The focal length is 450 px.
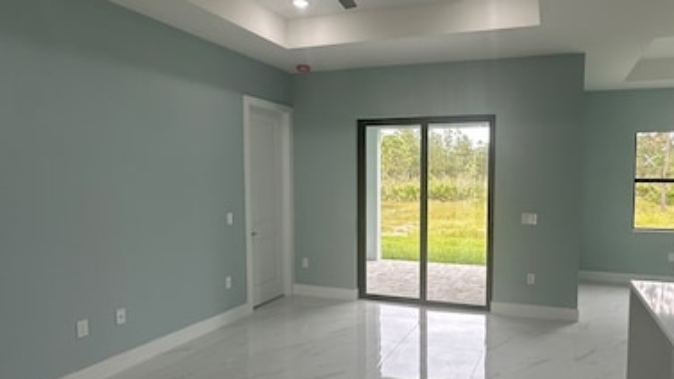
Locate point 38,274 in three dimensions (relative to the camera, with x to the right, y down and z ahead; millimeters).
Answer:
(-1830, 545, 3163)

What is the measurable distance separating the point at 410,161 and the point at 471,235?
3.53ft

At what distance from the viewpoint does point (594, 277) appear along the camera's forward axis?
5870mm

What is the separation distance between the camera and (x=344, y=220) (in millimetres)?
5321

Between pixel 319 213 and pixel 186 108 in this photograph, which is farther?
pixel 319 213

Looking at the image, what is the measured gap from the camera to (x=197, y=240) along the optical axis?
4.34 meters

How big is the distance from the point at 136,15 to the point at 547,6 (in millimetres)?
3082

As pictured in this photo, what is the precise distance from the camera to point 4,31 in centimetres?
302

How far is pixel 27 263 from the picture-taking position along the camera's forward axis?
311 centimetres

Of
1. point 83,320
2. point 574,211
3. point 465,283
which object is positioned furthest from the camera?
point 465,283

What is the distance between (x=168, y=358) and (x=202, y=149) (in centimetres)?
182

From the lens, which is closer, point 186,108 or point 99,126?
point 99,126

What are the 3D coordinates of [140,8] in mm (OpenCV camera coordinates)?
(-1415, -1347, 3715)

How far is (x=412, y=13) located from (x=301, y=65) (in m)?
1.55

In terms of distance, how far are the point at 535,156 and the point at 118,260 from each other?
3.79 m

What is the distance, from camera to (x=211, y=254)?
449 centimetres

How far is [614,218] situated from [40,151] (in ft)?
20.5

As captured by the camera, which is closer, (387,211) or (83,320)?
(83,320)

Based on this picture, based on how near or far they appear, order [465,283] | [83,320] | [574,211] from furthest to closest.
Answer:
1. [465,283]
2. [574,211]
3. [83,320]

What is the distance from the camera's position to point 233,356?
3.79 m

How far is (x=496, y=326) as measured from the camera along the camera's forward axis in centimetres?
417

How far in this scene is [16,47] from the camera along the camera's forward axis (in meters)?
3.07

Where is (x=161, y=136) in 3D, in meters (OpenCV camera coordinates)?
(-1.38, -0.42, 4.01)
